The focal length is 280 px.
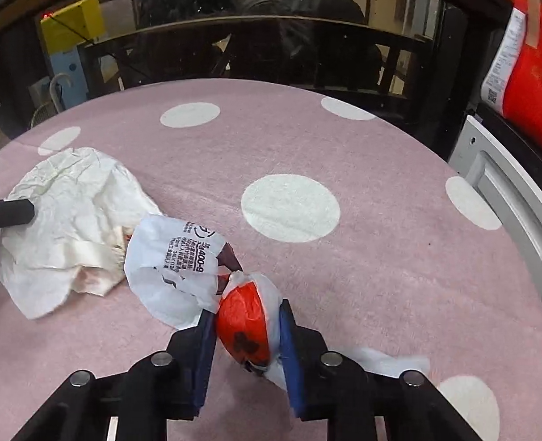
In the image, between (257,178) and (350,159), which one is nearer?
(257,178)

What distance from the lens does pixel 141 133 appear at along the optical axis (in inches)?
10.80

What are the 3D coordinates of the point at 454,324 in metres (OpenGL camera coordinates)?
(0.119, -0.062, -0.137)

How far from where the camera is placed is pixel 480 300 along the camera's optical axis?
0.483 feet

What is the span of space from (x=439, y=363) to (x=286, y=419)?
0.093m

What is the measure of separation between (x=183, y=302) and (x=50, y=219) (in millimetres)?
142

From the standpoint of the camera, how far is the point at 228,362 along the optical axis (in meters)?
0.123

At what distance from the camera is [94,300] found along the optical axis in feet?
0.456

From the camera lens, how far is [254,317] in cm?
9.9

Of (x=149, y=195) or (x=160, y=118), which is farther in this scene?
(x=160, y=118)

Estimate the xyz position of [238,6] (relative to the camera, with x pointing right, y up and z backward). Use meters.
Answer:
(-0.103, 0.831, -0.814)

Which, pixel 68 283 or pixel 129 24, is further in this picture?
pixel 129 24

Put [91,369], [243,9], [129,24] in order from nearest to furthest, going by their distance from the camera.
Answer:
[91,369], [129,24], [243,9]

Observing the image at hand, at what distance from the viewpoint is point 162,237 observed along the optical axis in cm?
11.3

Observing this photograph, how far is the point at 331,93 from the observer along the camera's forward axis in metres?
0.980

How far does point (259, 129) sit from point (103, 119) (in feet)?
0.737

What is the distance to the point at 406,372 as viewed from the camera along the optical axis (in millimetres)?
68

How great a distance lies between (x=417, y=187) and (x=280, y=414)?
0.212 m

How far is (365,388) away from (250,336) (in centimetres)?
5.0

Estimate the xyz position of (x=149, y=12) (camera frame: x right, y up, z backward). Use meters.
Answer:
(-0.418, 0.779, -0.720)

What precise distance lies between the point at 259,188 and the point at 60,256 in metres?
0.155

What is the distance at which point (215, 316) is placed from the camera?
0.106 meters

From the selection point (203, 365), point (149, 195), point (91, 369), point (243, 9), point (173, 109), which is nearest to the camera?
point (203, 365)
